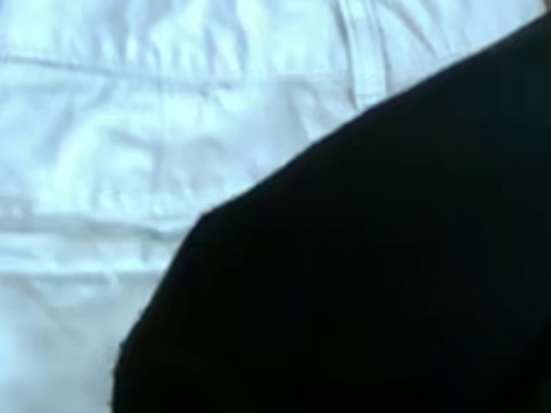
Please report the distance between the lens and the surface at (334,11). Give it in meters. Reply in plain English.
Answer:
The surface at (334,11) lies at roughly 0.309 m from the camera.
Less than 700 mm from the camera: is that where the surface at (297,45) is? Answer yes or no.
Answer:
Yes.
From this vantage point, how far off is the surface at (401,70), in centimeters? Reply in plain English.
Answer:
From the viewpoint of this photo, the surface at (401,70) is 29.5 cm away.
